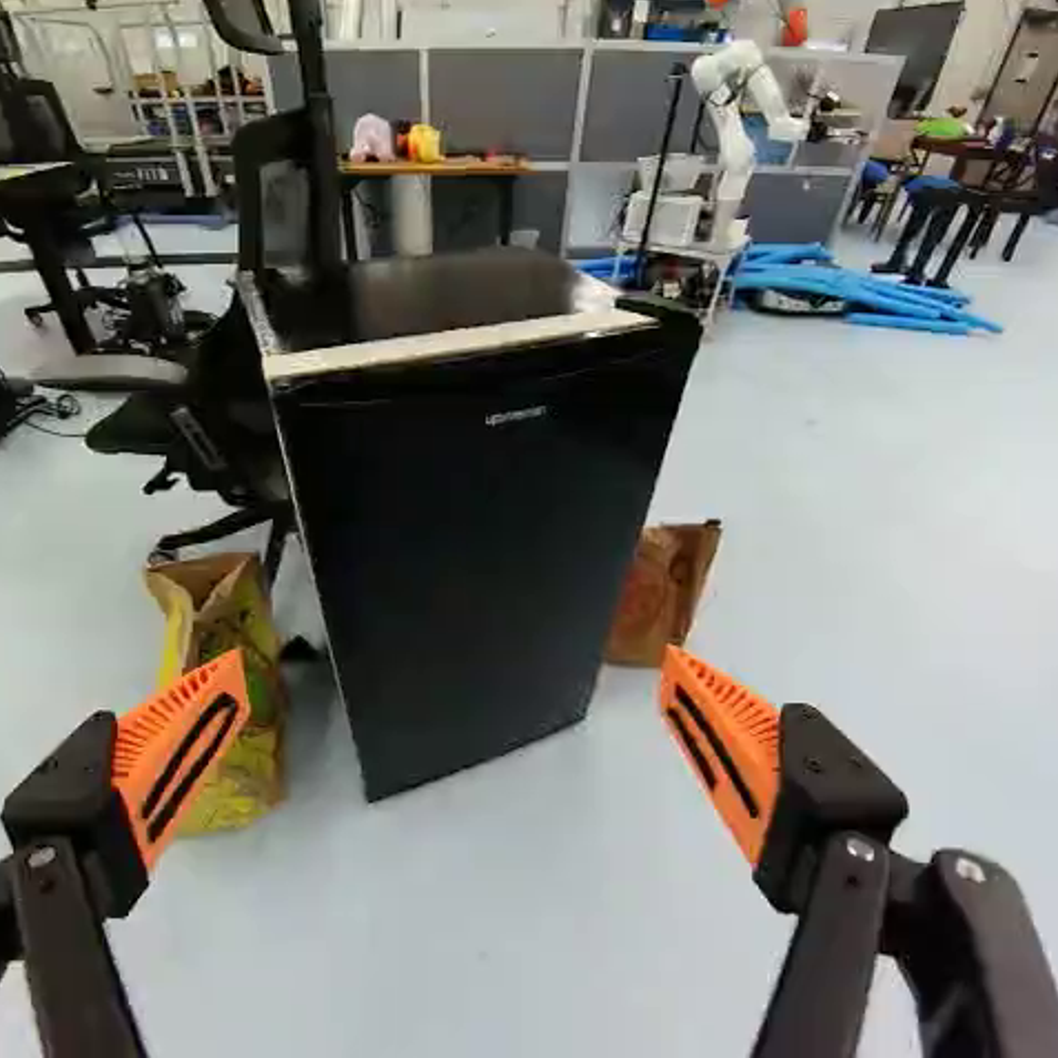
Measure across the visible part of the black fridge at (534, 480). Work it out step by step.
True size ≈ 44.4 cm
Edge pixels: (304, 539), (663, 448)
Size in pixels = √((663 − 304)² + (539 − 448)²) = 370 px
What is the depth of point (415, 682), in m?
0.765
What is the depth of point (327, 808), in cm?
95.0
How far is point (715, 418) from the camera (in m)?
2.067
